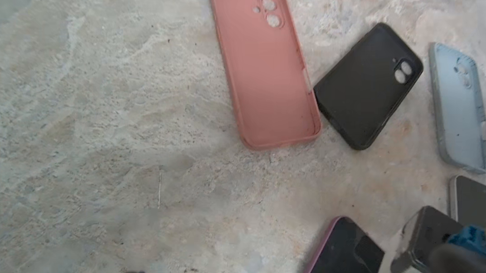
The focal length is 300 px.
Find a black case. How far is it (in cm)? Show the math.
Pixel: (358, 93)
Edge pixels: (341, 59), (394, 110)
Apparent size = sqrt((394 - 341)^2 + (110 - 59)^2) = 74 px
True size ≈ 7.6 cm
Depth = focal length * true size / apparent size = 300 * 7.6 / 74 = 30.8 cm
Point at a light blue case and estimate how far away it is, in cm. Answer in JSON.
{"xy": [458, 102], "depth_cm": 37.1}
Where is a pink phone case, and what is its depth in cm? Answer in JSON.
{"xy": [264, 66], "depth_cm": 27.2}
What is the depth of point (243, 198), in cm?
22.7
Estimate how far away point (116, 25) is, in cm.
23.1
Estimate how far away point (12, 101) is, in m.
0.188
